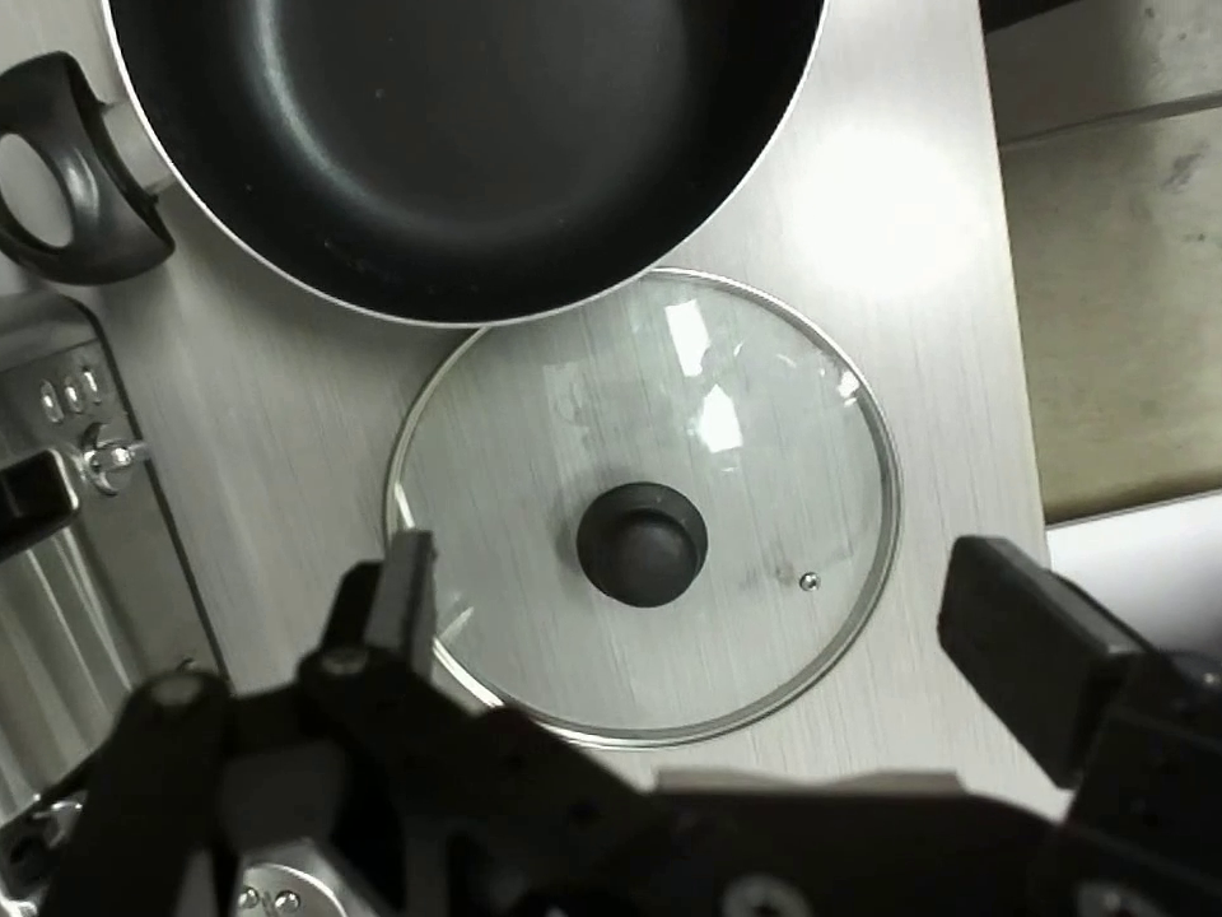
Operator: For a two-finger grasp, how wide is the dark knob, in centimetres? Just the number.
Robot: 5.9
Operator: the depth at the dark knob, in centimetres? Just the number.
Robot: 42.1
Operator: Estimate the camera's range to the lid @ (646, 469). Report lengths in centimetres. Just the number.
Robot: 46.4
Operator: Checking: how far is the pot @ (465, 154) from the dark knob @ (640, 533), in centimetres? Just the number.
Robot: 19.3
